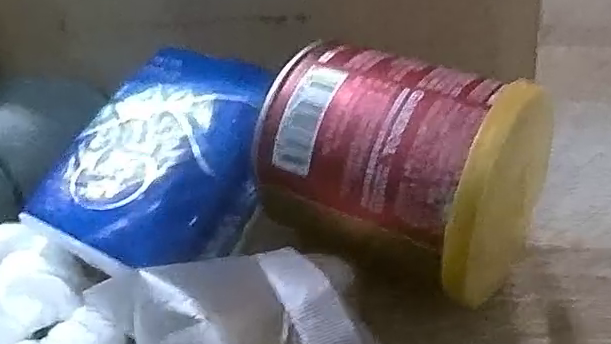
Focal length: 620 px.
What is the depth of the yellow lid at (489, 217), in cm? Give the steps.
True size ≈ 5.3 cm
Edge pixels: (463, 304), (531, 81)
Size in the image = √((531 − 463)² + (304 − 81)²) = 233 px
Depth = focal length × true size ÷ size in the image = 620 × 5.3 ÷ 233 = 14.1 cm
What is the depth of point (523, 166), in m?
0.144
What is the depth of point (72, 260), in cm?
15.5
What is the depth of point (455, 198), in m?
0.126
